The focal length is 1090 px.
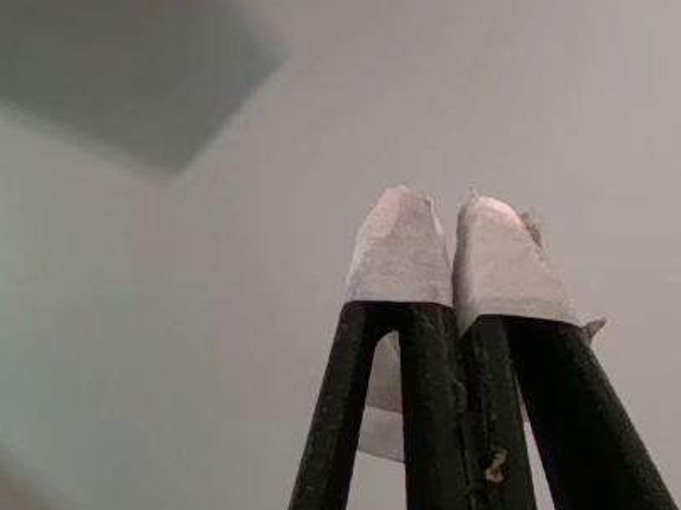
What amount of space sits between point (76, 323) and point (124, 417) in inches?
2.06

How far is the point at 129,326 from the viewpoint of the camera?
49.4cm

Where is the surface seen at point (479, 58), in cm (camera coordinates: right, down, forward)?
(3.9, -5.4, 30.3)

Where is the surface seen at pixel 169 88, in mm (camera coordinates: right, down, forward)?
(-62, -60, 399)

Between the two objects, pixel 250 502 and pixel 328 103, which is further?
pixel 250 502

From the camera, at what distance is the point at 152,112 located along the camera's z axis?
0.41 meters

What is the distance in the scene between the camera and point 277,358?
0.43 meters

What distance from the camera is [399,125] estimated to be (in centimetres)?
33.2

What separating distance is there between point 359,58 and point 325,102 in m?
0.02

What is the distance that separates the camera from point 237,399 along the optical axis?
0.46 m

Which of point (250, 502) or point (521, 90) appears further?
point (250, 502)

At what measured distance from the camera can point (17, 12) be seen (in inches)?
17.38

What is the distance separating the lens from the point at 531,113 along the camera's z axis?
299 mm

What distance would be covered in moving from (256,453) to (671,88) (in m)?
0.26

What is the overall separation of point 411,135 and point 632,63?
7.9 cm

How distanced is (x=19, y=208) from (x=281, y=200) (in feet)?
0.60

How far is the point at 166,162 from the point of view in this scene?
42.2 cm

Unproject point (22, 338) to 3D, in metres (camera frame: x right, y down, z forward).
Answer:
(-0.165, 0.044, 0.572)

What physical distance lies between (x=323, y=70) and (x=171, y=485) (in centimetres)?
26.5

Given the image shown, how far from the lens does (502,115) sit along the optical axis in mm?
306
